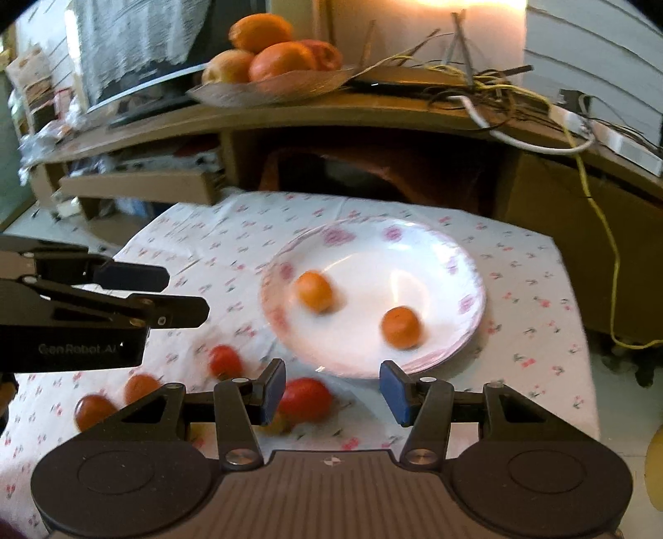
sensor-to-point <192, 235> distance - 376 millimetres.
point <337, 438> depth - 188 millimetres.
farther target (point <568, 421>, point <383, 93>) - Point <383, 93>.
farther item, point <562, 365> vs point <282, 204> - Point <282, 204>.
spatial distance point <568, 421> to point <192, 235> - 455 millimetres.
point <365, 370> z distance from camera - 209 millimetres.
